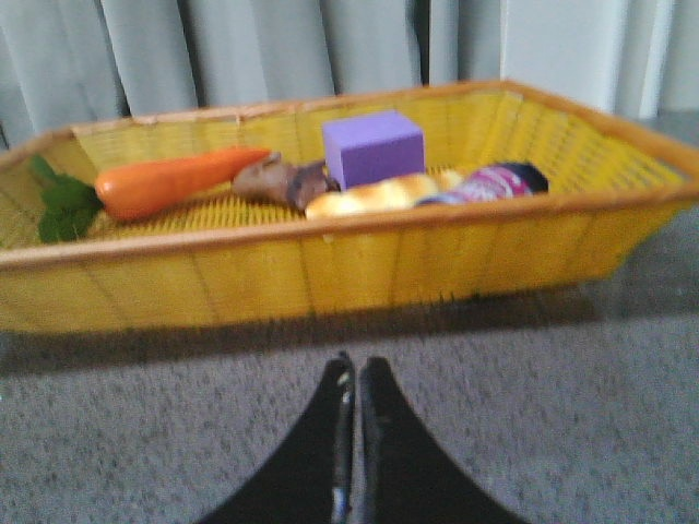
Is the dark packet @ column 497, row 181 more distant from the camera than 50 centimeters?
No.
The dark packet @ column 497, row 181 is how far from the bread-like roll @ column 371, row 197 (centimeters)?
7.4 centimeters.
Camera-to-point at column 85, row 401 range (centimeters)?
23.6 centimeters.
nearer the camera? the bread-like roll @ column 371, row 197 or the yellow basket @ column 329, row 263
The yellow basket.
At what distance from the camera does the point at column 177, row 349 appear (centimeters)?
26.5 centimeters.
Which is closer: the point at column 566, row 428, the point at column 331, row 58?
The point at column 566, row 428.
How much distance lies between the yellow basket @ column 329, row 263 and the point at column 177, row 349, point to point (centimeters)?
9.4 centimeters.
